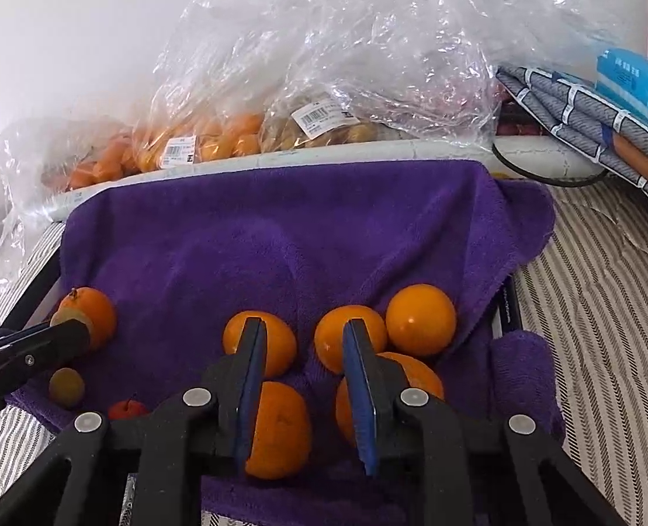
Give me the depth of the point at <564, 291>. 0.173 m.
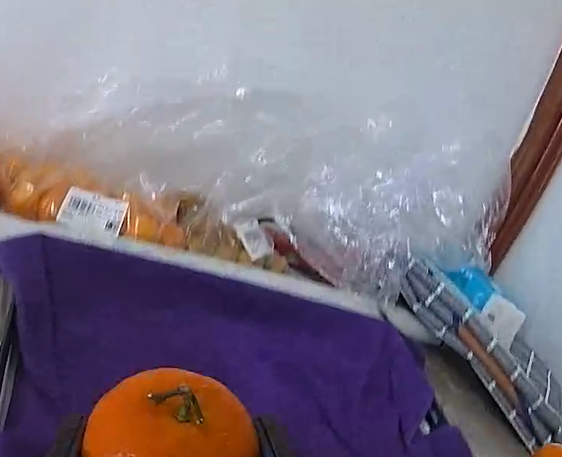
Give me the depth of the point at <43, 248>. 0.291 m.
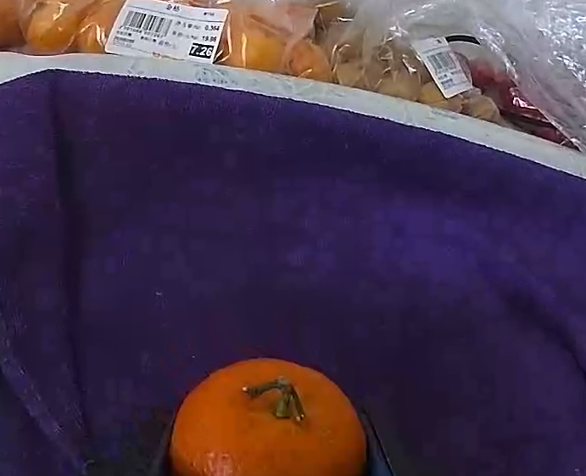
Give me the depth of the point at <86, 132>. 0.172 m.
